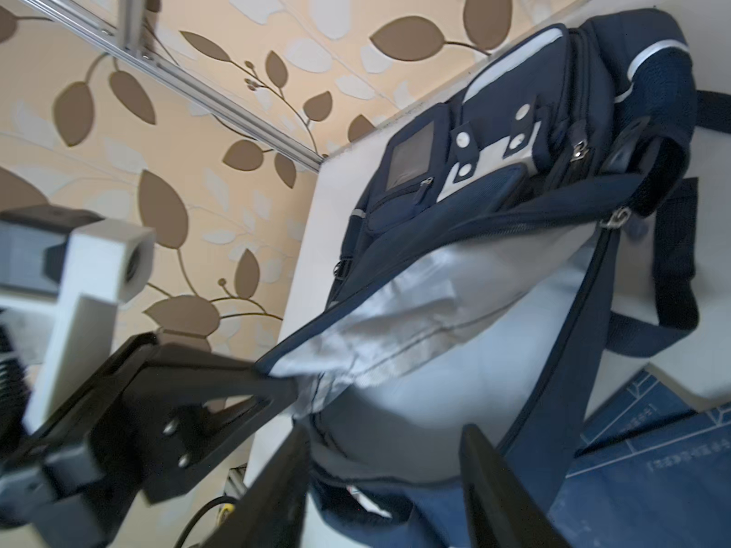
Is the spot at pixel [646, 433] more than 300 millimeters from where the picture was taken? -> no
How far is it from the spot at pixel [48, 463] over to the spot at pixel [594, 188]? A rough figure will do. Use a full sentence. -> The real-world distance between the spot at pixel [48, 463] and the spot at pixel [594, 188] is approximately 29 centimeters.
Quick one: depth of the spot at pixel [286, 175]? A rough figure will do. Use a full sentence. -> Relative to the camera, the spot at pixel [286, 175] sits at a depth of 82 centimeters.
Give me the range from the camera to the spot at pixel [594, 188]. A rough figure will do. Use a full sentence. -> The spot at pixel [594, 188] is at a depth of 17 centimeters.
